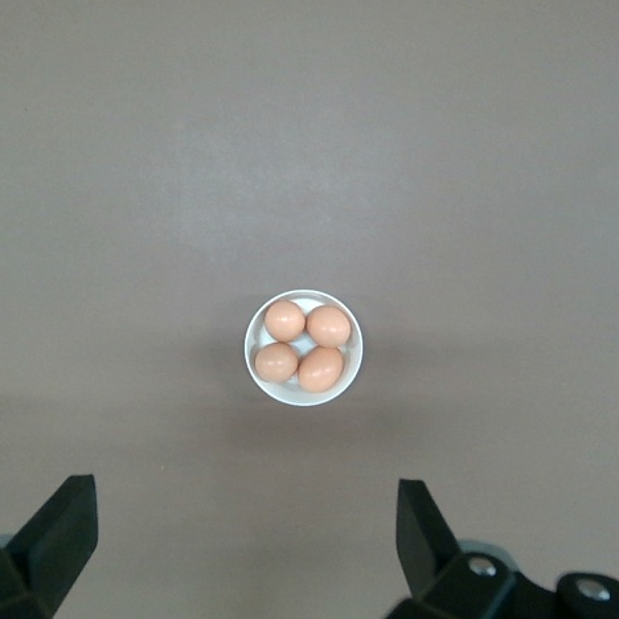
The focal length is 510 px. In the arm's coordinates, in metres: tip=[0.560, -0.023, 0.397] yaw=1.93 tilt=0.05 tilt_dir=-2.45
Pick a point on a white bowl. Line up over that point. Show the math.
White bowl: at (288, 393)
Spot straight below the gripper: (276, 338)
Error right in the picture ≈ 0.011 m
Error up in the picture ≈ -0.059 m
Picture right, in the arm's axes = (cos(yaw), sin(yaw)) = (cos(1.93), sin(1.93)) = (-0.352, 0.936)
Picture up, in the arm's axes = (-sin(yaw), cos(yaw)) = (-0.936, -0.352)
Move = error right * picture right + error up * picture up = 0.011 * (-0.352, 0.936) + (-0.059) * (-0.936, -0.352) = (0.051, 0.031) m
Goal = tip + move = (0.560, -0.023) + (0.051, 0.031) = (0.611, 0.008) m
Distance to move = sqrt(0.051^2 + 0.031^2) = 0.060 m
Lined up to begin with (within 0.02 m)? 0.060 >= 0.02, so no
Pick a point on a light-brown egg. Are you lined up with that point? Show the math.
Light-brown egg: at (277, 360)
Spot straight below the gripper: (276, 338)
Error right in the picture ≈ 0.000 m
Error up in the picture ≈ -0.021 m
Picture right, in the arm's axes = (cos(yaw), sin(yaw)) = (cos(1.93), sin(1.93)) = (-0.352, 0.936)
Picture up, in the arm's axes = (-sin(yaw), cos(yaw)) = (-0.936, -0.352)
Move = error right * picture right + error up * picture up = 0.000 * (-0.352, 0.936) + (-0.021) * (-0.936, -0.352) = (0.020, 0.007) m
Goal = tip + move = (0.560, -0.023) + (0.020, 0.007) = (0.580, -0.016) m
Distance to move = sqrt(0.020^2 + 0.007^2) = 0.021 m
Lined up (within 0.02 m)? 0.021 >= 0.02, so no
